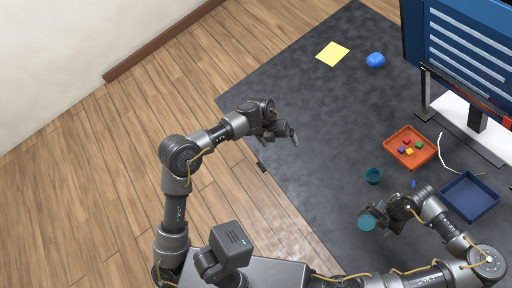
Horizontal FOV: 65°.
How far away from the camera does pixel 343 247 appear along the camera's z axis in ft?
5.143

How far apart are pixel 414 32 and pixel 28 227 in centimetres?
323.0

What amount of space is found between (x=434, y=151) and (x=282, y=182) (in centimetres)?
64.9

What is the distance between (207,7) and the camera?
12.938 feet

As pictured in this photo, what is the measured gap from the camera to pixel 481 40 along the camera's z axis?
3.917ft

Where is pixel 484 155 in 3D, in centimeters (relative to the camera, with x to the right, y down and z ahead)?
(89.0, 4.5, 155.8)

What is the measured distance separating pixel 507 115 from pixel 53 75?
3.619 meters

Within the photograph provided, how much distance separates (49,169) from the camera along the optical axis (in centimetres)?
356.7

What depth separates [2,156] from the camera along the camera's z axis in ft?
12.831

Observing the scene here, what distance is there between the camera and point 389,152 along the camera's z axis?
1705 millimetres

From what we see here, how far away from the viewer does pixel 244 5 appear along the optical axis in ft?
12.651

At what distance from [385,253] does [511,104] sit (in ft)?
2.193

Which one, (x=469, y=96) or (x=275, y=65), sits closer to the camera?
(x=469, y=96)

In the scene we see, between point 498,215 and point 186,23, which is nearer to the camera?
point 498,215

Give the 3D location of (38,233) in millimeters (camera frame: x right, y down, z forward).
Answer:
(-1740, 716, 3201)

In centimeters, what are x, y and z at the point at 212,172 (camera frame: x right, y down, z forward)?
(-31.8, 20.8, 292.5)

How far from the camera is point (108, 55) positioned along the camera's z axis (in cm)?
381.2

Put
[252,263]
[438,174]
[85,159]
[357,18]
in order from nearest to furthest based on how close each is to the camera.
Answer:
1. [252,263]
2. [438,174]
3. [357,18]
4. [85,159]

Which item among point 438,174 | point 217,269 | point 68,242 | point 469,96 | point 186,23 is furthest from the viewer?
point 186,23

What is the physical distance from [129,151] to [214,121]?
2.557 ft

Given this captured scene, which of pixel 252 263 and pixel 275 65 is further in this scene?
pixel 275 65

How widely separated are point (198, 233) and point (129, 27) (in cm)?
214.3

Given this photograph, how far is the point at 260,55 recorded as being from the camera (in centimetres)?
340.8
